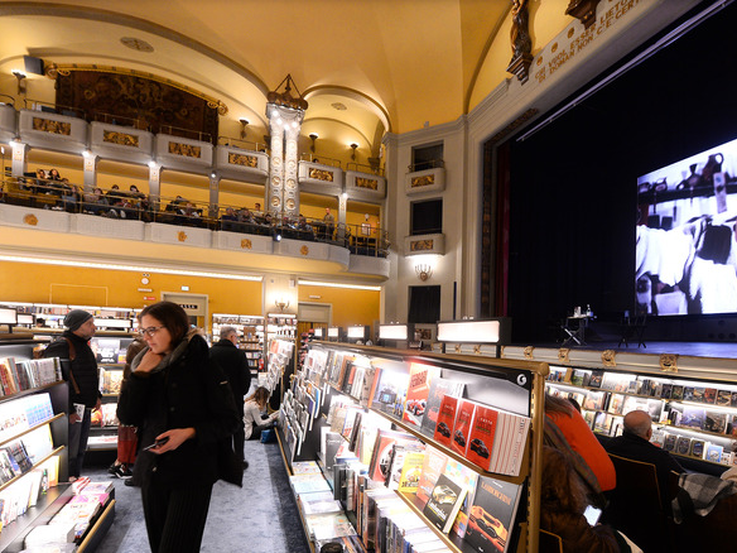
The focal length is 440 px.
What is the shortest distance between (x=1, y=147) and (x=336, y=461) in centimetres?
1694

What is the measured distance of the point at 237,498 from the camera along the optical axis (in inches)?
170

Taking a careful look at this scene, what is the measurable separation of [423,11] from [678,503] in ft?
42.7

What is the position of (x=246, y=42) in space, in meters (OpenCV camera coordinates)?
(-3.71, -7.29, 14.17)

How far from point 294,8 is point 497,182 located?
774 centimetres

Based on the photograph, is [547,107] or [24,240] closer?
[547,107]

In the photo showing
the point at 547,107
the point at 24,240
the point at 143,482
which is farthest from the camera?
the point at 24,240

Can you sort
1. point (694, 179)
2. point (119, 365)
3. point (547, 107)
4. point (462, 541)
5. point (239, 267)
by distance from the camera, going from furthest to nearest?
point (239, 267) > point (547, 107) > point (694, 179) > point (119, 365) > point (462, 541)

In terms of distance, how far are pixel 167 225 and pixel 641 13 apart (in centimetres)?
1113

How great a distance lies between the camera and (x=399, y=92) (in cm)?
1436

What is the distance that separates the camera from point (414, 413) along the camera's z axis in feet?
6.87

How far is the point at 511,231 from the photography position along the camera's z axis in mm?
11903

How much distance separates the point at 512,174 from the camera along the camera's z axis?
11.9 metres

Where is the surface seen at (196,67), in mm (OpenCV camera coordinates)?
(-5675, -7001, 15435)

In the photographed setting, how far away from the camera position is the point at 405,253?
46.5ft

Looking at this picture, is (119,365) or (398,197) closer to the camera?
(119,365)

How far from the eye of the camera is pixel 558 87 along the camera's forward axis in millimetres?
8655

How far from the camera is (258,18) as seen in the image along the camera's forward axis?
13.4 meters

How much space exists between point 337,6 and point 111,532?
13.4 metres

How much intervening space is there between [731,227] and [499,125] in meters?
5.72

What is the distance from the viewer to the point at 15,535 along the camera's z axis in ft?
9.35

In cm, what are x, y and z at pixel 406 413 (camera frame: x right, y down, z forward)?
(20, 67, 216)

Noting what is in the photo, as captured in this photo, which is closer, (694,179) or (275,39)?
(694,179)
